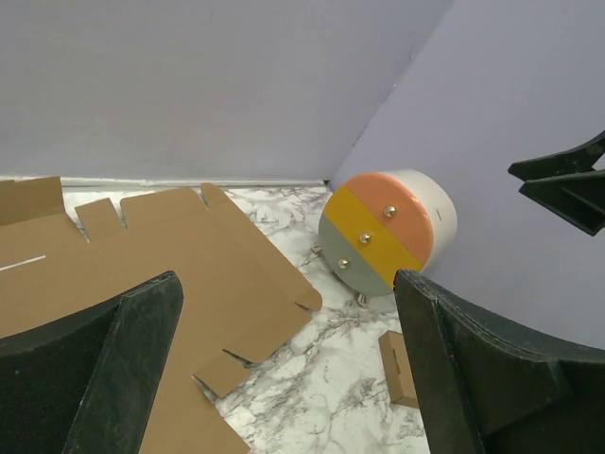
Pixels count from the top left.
[INFO] depth to pixel column 195, row 66: 24.1 inches
[INFO] depth reading for pixel column 355, row 335: 28.2 inches
[INFO] dist pixel column 78, row 77 to pixel column 355, row 335: 24.7 inches
[INFO] closer one (pixel column 271, row 83, pixel column 347, row 409): pixel column 347, row 409
[INFO] sensor-to-pixel column 78, row 77 distance: 20.7 inches
